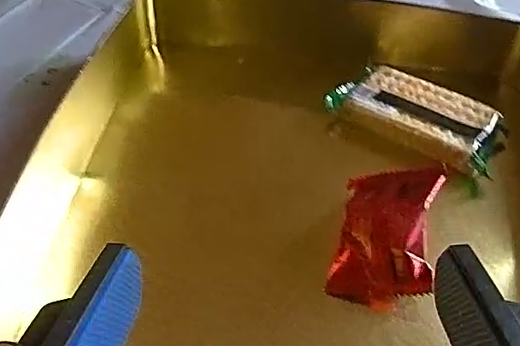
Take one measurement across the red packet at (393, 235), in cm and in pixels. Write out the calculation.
True span ≈ 3.9 cm
Edge pixels: (342, 229), (425, 240)
Span in pixels = √((425 − 342)² + (240 − 229)²) = 84 px
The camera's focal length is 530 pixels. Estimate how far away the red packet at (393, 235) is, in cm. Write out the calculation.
Distance from the camera = focal length × true span / span in pixels = 530 × 3.9 / 84 = 24.6 cm
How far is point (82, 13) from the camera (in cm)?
41.4
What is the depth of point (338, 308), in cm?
23.4
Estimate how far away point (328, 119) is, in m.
0.328
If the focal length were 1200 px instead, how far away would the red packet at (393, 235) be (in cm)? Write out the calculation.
Distance from the camera = focal length × true span / span in pixels = 1200 × 3.9 / 84 = 55.7 cm
